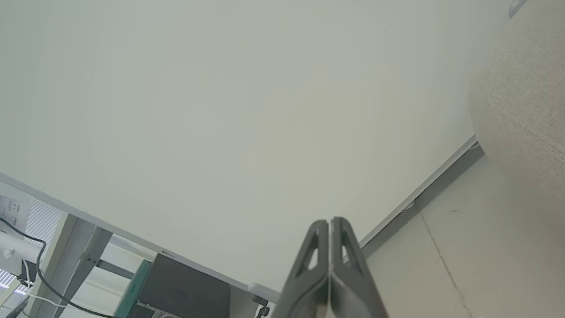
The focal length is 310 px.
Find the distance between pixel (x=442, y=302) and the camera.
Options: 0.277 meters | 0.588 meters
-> 0.588 meters
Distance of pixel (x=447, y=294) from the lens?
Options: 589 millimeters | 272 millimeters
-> 589 millimeters
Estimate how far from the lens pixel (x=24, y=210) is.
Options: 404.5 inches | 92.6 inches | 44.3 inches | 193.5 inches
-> 44.3 inches
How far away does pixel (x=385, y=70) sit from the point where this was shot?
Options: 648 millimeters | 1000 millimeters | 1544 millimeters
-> 648 millimeters
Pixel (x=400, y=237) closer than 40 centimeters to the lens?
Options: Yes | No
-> No
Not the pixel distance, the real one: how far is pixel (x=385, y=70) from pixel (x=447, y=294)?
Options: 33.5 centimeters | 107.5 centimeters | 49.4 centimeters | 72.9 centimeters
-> 49.4 centimeters
